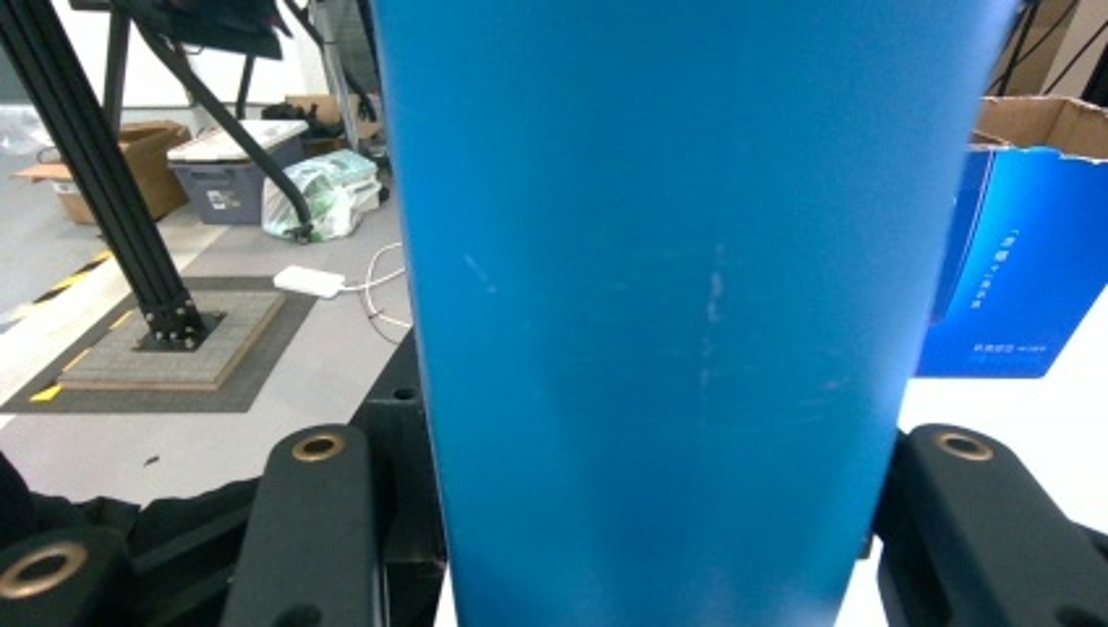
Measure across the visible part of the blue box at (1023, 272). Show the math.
Real size ≈ 18.6 cm
Endpoints: (1001, 374), (1063, 99)
Apparent size = sqrt((1063 - 1001)^2 + (374 - 99)^2) = 282 px
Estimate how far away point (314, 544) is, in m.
0.056
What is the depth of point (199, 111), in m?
3.224
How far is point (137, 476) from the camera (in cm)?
117.2
